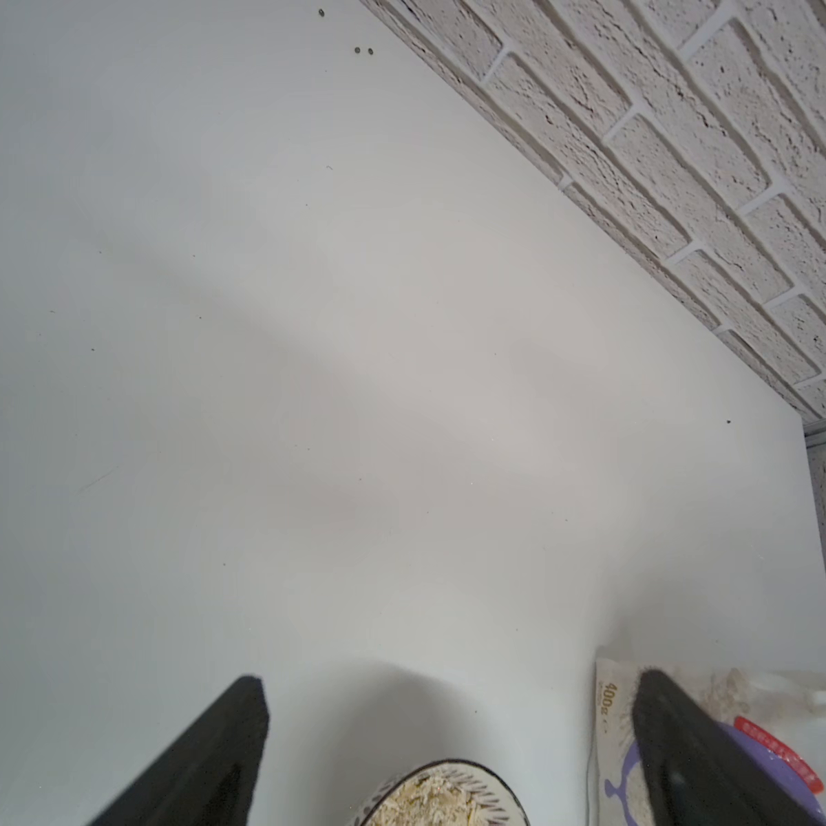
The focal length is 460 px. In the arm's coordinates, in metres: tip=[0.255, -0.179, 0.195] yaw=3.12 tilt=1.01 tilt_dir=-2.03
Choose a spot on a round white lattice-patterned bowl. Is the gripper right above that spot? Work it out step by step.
Round white lattice-patterned bowl: at (481, 784)
Where the gripper would land: (255, 655)
Offset right in the picture ≈ 0.103 m
Offset up in the picture ≈ -0.055 m
Picture right, in the arm's axes = (cos(yaw), sin(yaw)) = (cos(3.12), sin(3.12)) = (-1.000, 0.022)
Picture up, in the arm's axes = (-sin(yaw), cos(yaw)) = (-0.022, -1.000)
Move = offset right × picture right + offset up × picture up = 0.103 × (-1.000, 0.022) + (-0.055) × (-0.022, -1.000) = (-0.102, 0.057) m
Target = tip + move = (0.255, -0.179) + (-0.102, 0.057) = (0.153, -0.122) m
Length of the move = √((-0.102)² + 0.057²) = 0.117 m
Lined up (within 0.02 m)? 0.117 ≥ 0.02, so no
